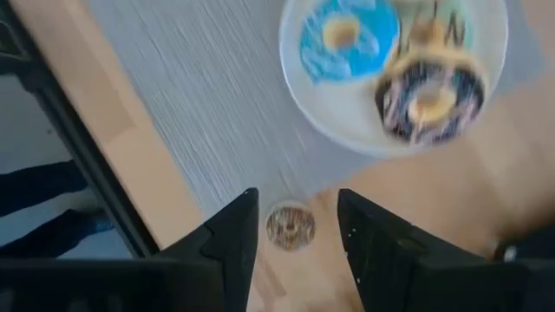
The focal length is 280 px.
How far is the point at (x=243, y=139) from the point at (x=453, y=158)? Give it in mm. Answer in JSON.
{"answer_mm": 210}
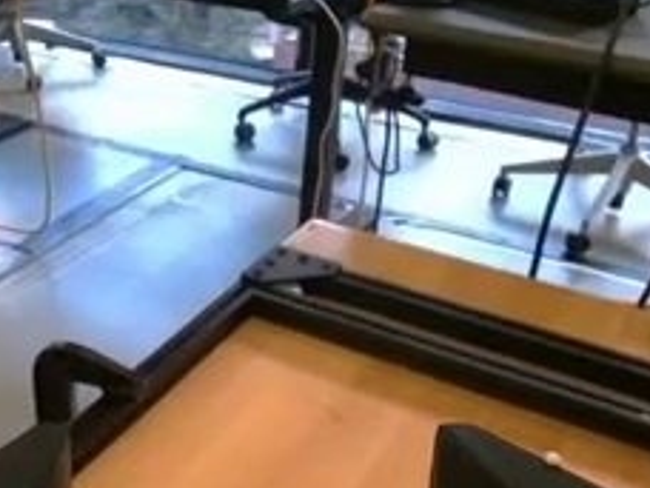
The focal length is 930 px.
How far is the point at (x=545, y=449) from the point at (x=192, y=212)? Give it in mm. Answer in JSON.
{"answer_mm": 2317}
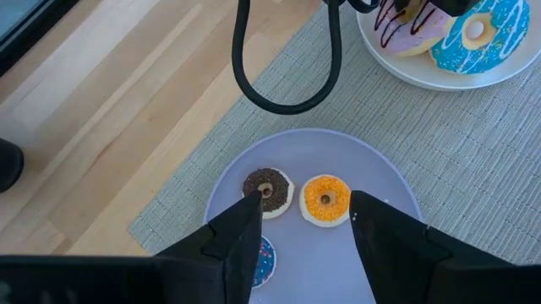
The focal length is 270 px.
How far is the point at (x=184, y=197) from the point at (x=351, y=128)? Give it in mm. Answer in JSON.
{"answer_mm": 189}
